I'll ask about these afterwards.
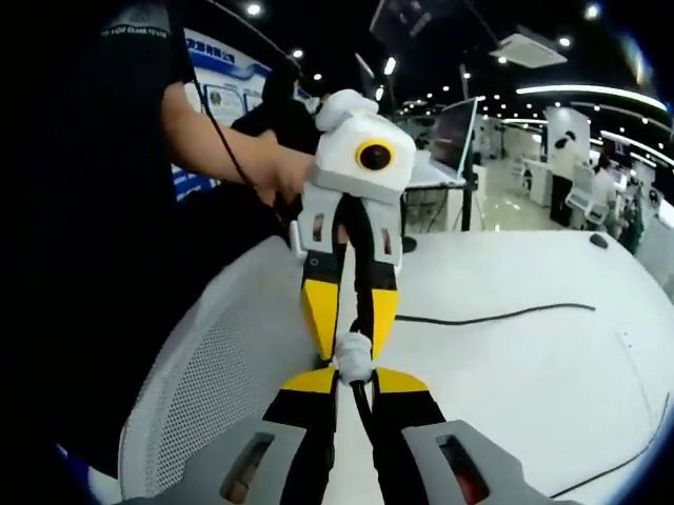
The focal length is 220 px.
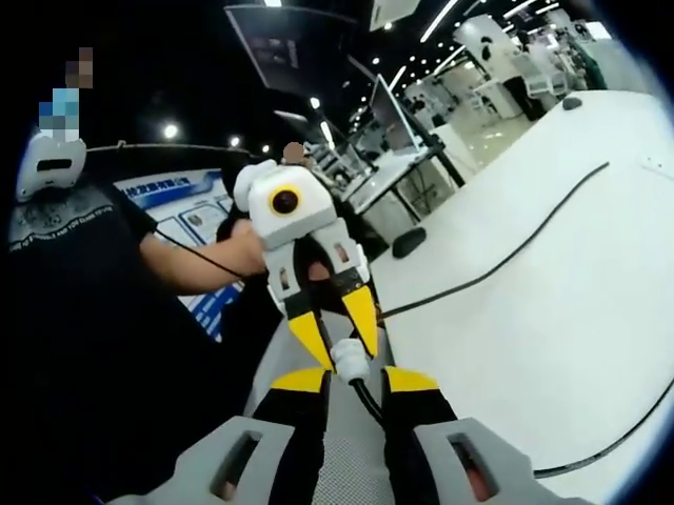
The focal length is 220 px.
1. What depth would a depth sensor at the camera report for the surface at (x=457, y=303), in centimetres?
Approximately 29.6 cm.
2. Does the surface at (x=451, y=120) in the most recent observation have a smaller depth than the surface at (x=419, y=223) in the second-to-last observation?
No.
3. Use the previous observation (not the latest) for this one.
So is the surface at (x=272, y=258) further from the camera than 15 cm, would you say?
Yes.
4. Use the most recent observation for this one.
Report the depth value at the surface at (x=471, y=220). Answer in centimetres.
Approximately 41.4 cm.
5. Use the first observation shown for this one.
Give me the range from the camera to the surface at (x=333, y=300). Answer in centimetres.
Approximately 14.6 cm.
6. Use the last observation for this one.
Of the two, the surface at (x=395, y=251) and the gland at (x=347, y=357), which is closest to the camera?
The gland at (x=347, y=357).
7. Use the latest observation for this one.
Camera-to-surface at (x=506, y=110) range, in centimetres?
Approximately 236.0 cm.
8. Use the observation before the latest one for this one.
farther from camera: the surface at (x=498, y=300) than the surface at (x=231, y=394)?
Yes.
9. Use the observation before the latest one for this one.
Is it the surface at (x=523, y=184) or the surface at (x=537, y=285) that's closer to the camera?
The surface at (x=537, y=285).
